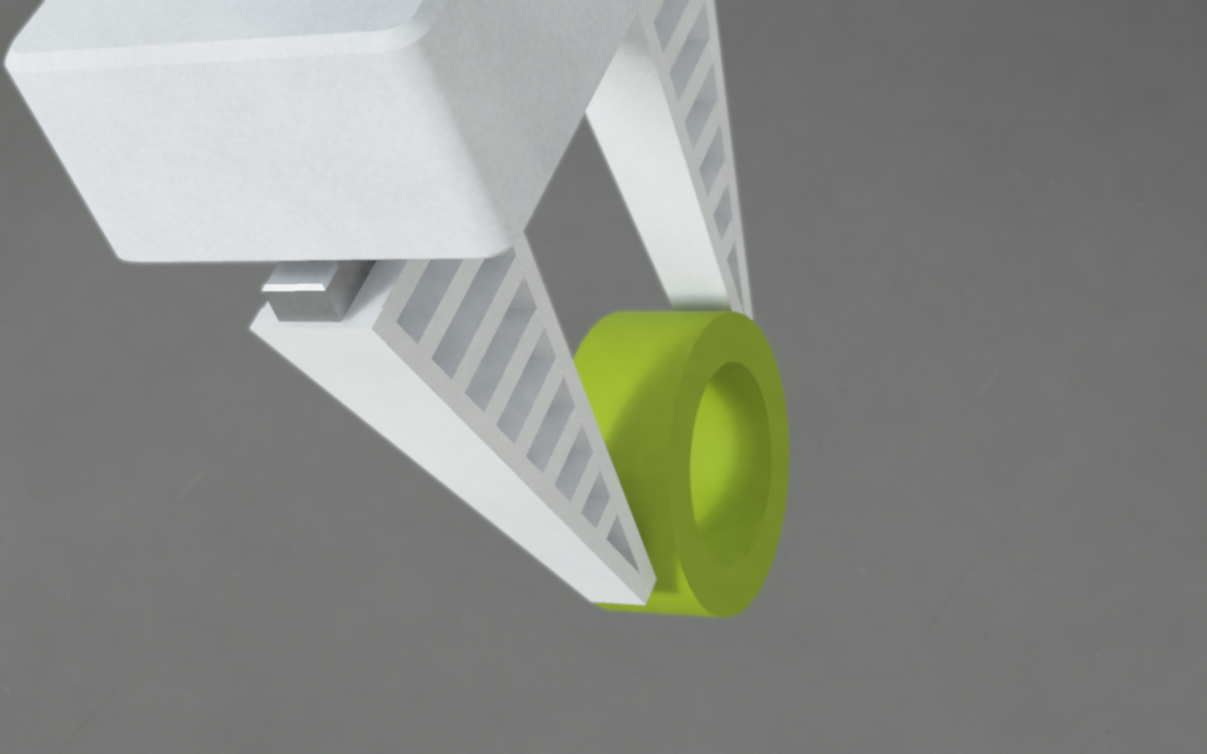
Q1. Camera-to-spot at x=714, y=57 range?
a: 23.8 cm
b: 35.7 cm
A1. b

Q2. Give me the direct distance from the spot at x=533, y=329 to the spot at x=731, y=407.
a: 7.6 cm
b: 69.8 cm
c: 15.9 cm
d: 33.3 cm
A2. a

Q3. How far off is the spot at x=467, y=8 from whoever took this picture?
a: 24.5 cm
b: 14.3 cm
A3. a

